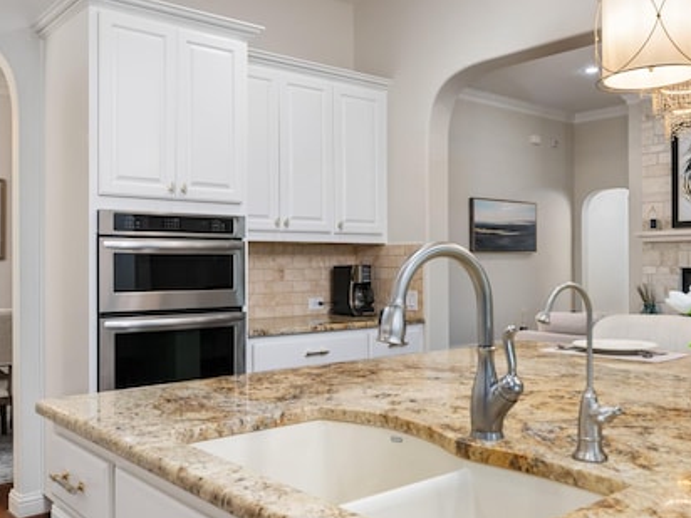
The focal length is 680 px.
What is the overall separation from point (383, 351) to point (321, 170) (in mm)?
1138

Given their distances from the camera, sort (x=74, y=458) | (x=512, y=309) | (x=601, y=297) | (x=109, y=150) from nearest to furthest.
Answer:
(x=74, y=458)
(x=109, y=150)
(x=512, y=309)
(x=601, y=297)

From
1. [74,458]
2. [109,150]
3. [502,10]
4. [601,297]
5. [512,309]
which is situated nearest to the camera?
[74,458]

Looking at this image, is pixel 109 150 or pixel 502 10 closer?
pixel 109 150

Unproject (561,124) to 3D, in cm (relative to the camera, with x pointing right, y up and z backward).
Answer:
(260, 163, -848)

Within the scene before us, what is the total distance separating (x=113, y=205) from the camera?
9.57 ft

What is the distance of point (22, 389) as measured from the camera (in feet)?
10.4

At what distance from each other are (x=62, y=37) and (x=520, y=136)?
19.2 feet

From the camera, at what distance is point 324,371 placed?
1.99 m

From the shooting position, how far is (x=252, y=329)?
358 cm

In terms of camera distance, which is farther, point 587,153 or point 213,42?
point 587,153

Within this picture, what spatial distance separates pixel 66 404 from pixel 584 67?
613 centimetres

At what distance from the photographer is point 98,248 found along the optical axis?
2858 millimetres

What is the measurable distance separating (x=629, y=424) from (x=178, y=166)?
2.33m

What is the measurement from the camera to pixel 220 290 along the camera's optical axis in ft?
10.6

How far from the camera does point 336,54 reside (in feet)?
15.0

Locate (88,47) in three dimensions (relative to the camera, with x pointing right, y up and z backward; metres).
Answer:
(-1.11, 0.91, -2.86)

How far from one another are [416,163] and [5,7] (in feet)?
7.90

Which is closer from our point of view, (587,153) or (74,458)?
(74,458)

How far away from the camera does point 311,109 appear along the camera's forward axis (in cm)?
400

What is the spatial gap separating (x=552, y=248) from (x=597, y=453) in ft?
24.7

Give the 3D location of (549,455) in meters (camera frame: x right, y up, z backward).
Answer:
(0.34, -0.33, -1.16)

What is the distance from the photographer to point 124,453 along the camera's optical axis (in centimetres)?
117
